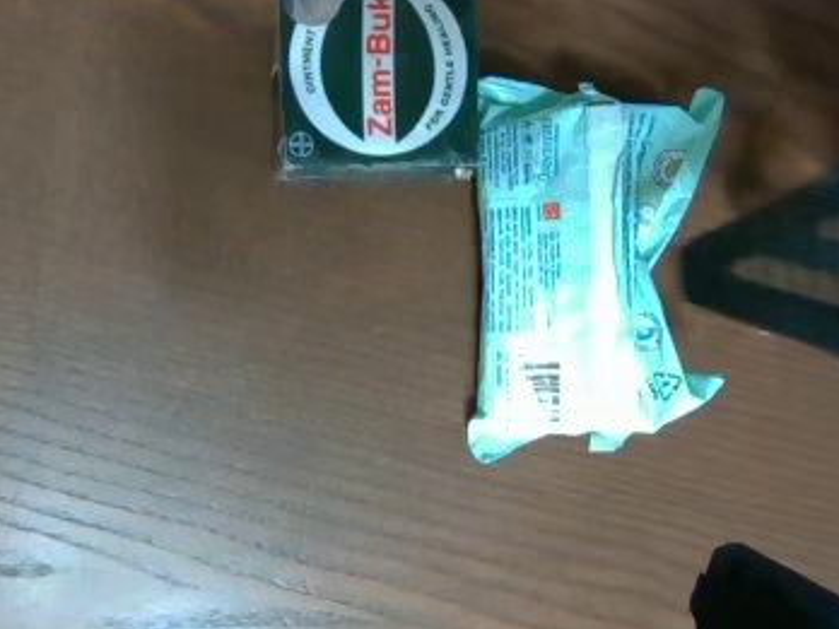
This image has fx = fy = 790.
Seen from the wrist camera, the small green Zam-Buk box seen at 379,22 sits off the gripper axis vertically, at five centimetres up.
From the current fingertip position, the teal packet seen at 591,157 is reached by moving nine centimetres right, one centimetre up and seventeen centimetres forward.
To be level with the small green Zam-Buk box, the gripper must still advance eighteen centimetres.
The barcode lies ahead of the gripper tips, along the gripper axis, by fourteen centimetres.
